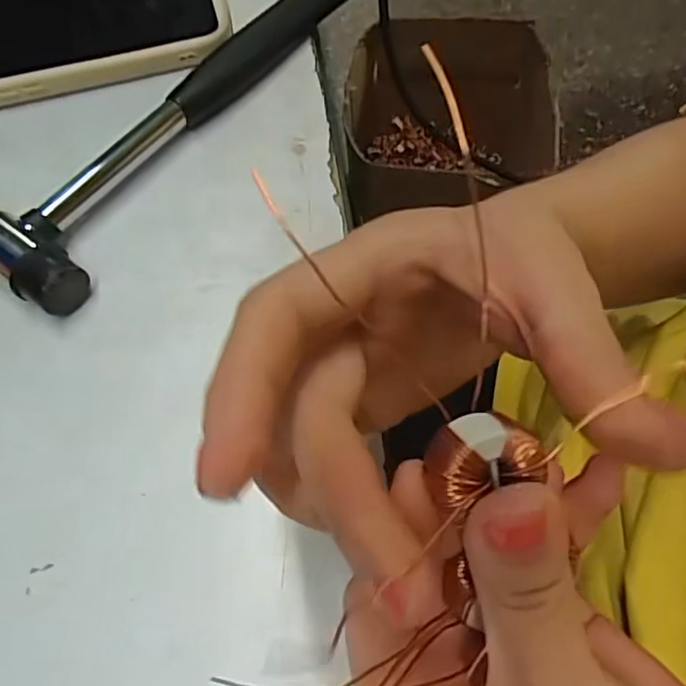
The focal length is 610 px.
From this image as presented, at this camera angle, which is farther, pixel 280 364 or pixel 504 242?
pixel 504 242

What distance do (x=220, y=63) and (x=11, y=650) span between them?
0.250 m

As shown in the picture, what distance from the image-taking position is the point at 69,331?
0.245 meters

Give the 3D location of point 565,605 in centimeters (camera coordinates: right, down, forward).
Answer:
(4.5, 5.3, 12.0)

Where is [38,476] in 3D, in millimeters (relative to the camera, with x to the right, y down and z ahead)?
(-111, 49, 222)

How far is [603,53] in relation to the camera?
1.298 metres

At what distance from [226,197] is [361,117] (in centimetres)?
86.2

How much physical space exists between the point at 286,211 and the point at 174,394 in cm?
9.3

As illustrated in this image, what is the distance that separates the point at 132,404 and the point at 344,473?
13.8 cm

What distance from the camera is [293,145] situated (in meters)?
0.282

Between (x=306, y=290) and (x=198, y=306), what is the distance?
0.126 meters

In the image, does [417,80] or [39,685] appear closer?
[39,685]

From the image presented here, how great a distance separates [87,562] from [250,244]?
138 mm

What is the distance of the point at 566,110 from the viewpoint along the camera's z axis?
1235mm

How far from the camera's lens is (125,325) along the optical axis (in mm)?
246

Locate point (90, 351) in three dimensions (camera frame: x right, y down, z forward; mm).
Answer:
(-100, 4, 242)

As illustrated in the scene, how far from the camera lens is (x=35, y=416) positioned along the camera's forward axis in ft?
0.763

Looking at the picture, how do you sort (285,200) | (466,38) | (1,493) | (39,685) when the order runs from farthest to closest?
1. (466,38)
2. (285,200)
3. (1,493)
4. (39,685)

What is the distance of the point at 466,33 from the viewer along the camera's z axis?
0.905 metres

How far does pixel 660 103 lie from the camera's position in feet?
4.076

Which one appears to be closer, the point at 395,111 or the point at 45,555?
the point at 45,555

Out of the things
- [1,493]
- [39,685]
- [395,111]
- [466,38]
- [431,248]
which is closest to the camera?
[431,248]

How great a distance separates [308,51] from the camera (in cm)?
30.5
